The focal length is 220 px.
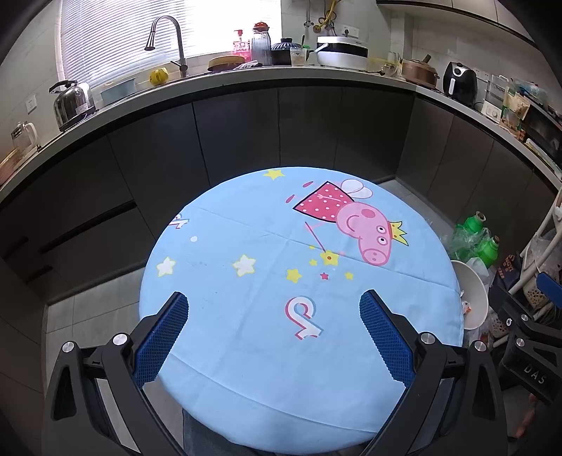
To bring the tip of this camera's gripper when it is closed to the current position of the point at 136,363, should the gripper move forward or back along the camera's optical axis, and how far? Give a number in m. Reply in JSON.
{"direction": "back", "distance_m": 0.073}

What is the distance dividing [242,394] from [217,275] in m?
0.18

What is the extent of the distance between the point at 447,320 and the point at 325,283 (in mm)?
216

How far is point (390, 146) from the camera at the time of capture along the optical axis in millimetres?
1232

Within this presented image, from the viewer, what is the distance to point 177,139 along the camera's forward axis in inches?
27.17

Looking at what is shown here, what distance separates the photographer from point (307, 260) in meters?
0.34

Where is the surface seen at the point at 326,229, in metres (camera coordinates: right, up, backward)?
(0.091, 0.011, -0.381)

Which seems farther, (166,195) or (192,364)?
(166,195)

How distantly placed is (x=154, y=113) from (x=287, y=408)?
34.01 inches

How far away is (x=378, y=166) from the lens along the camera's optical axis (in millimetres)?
1323

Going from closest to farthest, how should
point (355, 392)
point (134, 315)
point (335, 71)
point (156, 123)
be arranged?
point (355, 392), point (156, 123), point (335, 71), point (134, 315)

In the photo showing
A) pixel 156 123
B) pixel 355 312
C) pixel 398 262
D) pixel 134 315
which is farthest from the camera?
pixel 134 315

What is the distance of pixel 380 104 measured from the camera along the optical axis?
0.96m

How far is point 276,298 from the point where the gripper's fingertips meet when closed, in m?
0.17

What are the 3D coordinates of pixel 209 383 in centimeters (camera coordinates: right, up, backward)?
(-8.1, -18.2, -21.0)

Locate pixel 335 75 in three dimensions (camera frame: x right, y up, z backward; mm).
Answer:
(274, 729, -757)

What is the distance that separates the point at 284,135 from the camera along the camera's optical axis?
34.92 inches

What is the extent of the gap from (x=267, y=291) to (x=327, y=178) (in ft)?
1.04

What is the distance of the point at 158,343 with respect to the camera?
76 mm

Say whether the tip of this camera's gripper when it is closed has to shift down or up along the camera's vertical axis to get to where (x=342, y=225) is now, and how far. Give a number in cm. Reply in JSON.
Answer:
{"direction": "up", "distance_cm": 5.5}

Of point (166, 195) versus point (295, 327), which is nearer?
point (295, 327)

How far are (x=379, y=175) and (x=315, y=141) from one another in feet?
2.29

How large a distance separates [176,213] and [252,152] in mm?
435

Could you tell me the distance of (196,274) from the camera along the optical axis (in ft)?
1.06

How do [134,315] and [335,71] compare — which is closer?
[335,71]

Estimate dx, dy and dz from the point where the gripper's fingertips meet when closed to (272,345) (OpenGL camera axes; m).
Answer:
(-0.004, -0.104, -0.118)

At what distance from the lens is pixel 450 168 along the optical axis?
1.00 m
